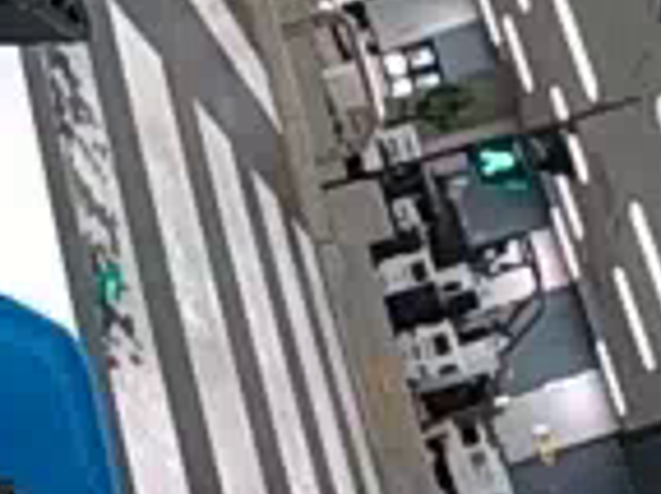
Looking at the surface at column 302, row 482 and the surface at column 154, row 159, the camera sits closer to the surface at column 154, row 159.
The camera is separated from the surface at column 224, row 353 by 3.90 meters.
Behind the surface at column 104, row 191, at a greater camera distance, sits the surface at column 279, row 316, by 1.97 meters.
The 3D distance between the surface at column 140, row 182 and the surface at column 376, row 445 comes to 3.97 meters.
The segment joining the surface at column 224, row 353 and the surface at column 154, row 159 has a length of 0.77 meters.
